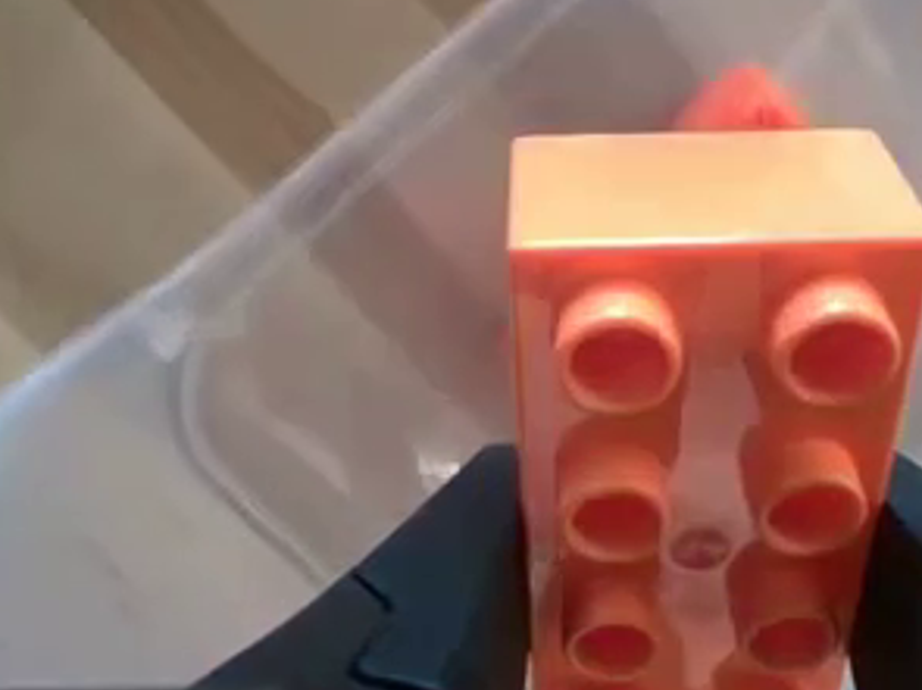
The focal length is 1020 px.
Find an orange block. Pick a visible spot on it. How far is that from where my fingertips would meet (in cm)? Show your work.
Where the fingertips would meet: at (676, 488), depth ≈ 10.9 cm
Orange block: at (723, 248), depth ≈ 7.4 cm
Forward = object depth - fingertip depth = 7.4 - 10.9 = -3.5 cm
Right of the fingertips ≈ 0.0 cm
Down from the fingertips ≈ -2.3 cm
Distance = √(forward² + right² + down²) = √((-3.5)² + 0.0² + (-2.3)²) = 4.2 cm
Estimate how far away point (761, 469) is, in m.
0.083
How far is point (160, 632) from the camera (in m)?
0.180
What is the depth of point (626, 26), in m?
0.185
